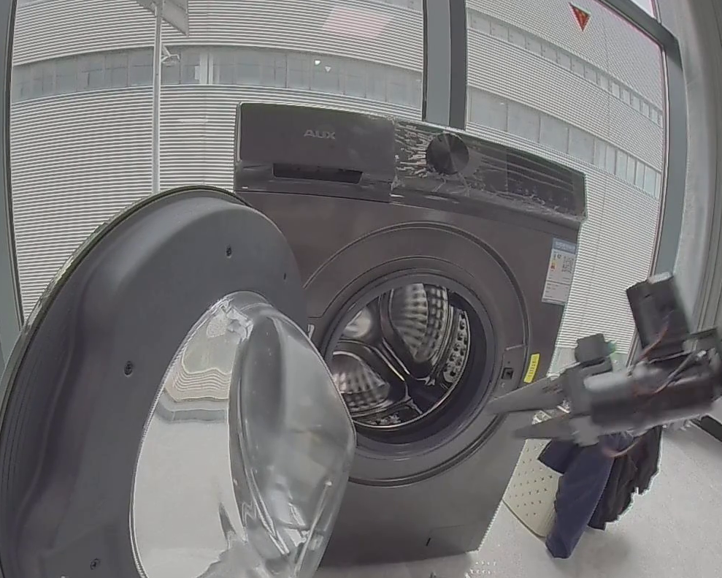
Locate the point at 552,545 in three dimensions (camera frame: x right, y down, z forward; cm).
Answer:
(52.5, 58.3, 79.9)

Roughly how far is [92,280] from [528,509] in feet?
3.73

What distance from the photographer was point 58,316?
0.478ft

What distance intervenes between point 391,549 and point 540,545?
46.1cm

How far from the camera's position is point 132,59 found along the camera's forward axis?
3.407 ft

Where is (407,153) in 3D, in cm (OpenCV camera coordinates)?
(7.0, -19.1, 55.8)

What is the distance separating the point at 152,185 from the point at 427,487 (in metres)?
1.16

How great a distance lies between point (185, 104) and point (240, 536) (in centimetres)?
128.4

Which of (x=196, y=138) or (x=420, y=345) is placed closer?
(x=420, y=345)

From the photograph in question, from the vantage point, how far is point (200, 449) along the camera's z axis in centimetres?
20.6

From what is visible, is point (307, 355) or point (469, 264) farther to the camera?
point (469, 264)

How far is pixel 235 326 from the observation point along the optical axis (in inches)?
10.85

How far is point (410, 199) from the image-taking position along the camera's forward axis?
1.876 feet

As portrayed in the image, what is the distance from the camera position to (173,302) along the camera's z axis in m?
0.21

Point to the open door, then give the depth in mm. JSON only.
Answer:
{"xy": [127, 421], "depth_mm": 172}

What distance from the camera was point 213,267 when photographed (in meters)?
0.26

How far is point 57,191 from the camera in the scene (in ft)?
3.31

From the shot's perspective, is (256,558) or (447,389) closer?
(256,558)
